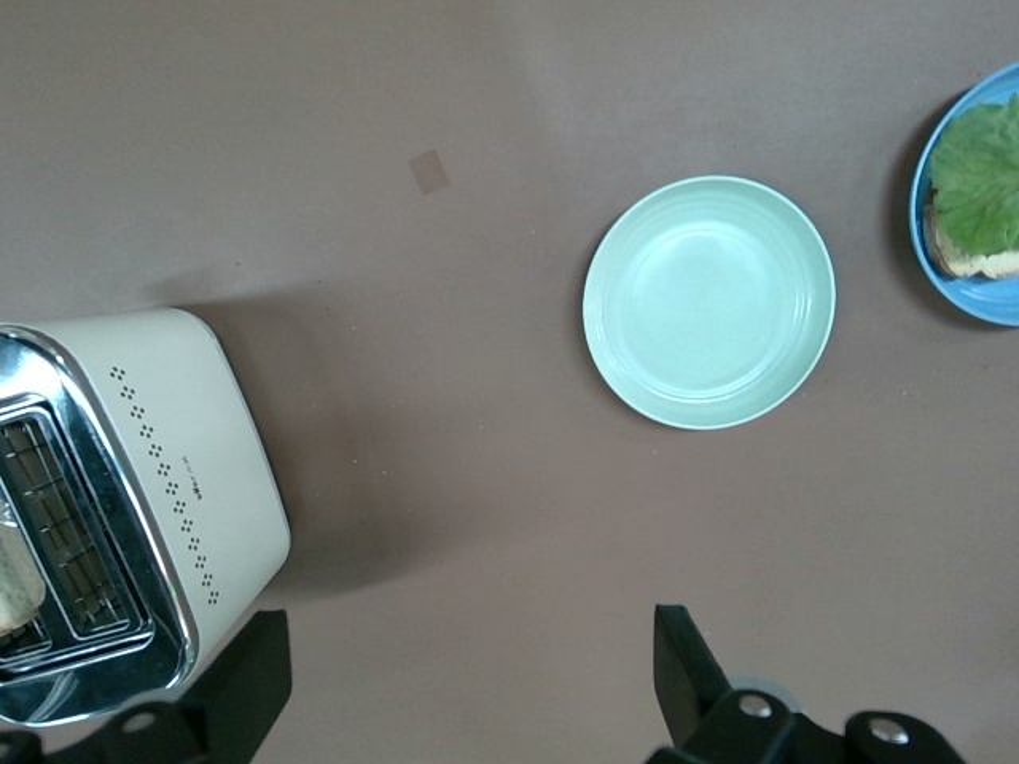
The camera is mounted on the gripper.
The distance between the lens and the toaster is 36.6cm.
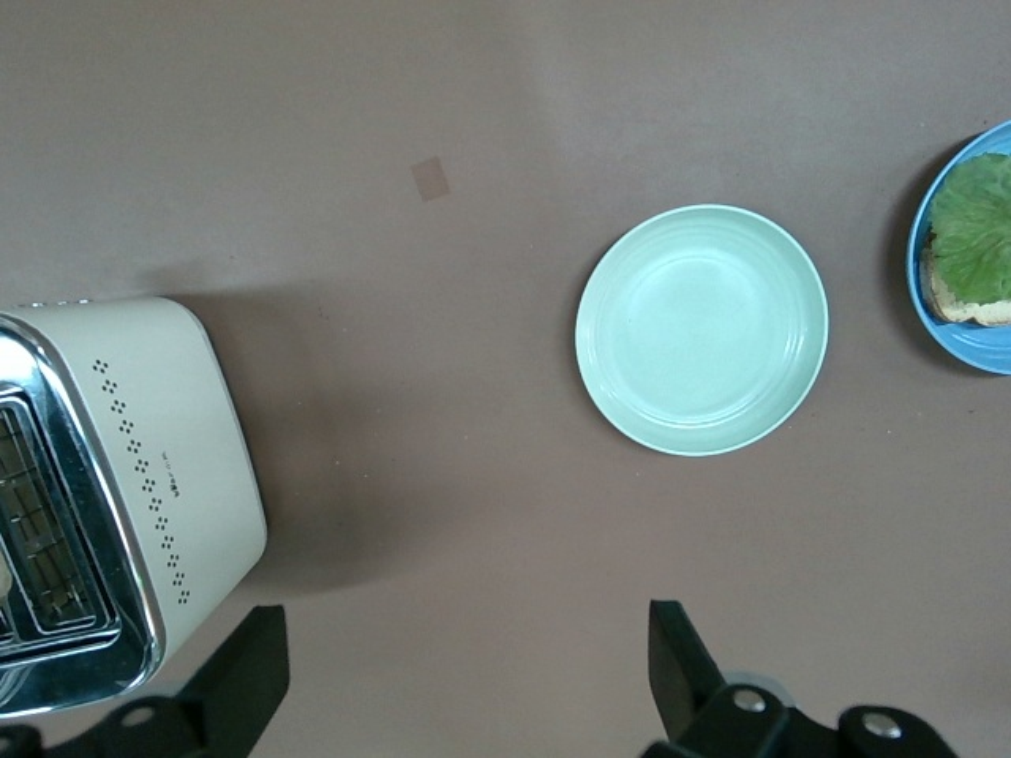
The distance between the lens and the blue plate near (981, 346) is 49.3cm.
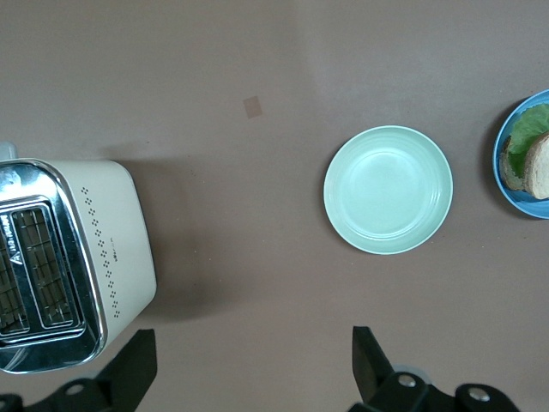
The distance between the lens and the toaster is 37.5cm.
